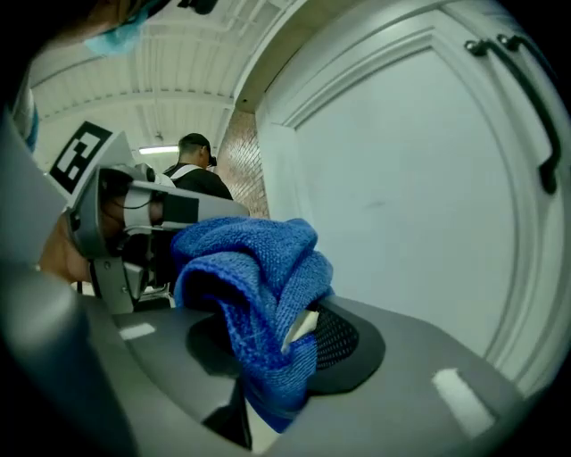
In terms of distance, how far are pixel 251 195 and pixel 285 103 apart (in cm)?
138.6

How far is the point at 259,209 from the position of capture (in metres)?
1.36

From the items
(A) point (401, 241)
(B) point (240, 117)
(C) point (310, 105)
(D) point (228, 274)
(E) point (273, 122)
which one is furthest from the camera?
(B) point (240, 117)

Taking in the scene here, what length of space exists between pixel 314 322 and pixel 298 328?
0.040 ft

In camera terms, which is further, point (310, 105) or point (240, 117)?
point (240, 117)

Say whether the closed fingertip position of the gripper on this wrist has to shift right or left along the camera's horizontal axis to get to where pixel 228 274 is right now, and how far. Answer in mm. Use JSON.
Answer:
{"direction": "left", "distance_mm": 23}

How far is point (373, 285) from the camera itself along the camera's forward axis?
118mm

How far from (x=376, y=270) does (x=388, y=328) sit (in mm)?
78

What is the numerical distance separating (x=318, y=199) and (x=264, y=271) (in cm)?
11.6

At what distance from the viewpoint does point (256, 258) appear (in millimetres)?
72

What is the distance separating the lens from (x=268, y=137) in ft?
0.71

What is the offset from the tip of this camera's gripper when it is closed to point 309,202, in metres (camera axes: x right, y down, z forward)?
(0.034, -0.085, 0.064)

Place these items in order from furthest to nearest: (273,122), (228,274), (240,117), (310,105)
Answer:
(240,117) → (273,122) → (310,105) → (228,274)

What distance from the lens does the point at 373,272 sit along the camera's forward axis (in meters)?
0.12

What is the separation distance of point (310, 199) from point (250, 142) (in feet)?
5.12

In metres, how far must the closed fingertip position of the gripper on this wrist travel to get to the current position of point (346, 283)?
0.09

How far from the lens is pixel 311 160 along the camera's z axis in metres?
0.16

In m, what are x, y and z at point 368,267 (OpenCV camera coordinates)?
(0.081, 0.041, 0.122)

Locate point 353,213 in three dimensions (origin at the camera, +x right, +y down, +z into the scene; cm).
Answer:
(6.6, -1.3, 12.8)

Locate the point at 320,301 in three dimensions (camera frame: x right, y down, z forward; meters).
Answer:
(0.022, 0.050, 0.083)

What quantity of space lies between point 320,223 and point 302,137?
119mm

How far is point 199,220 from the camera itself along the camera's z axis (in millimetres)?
97

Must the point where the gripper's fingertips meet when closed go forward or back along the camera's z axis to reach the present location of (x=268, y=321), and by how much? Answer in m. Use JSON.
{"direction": "back", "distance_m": 0.044}

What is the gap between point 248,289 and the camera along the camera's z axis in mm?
63

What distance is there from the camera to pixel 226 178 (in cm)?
240.4

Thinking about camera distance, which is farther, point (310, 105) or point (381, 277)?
point (310, 105)

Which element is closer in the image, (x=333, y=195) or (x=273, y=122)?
(x=333, y=195)
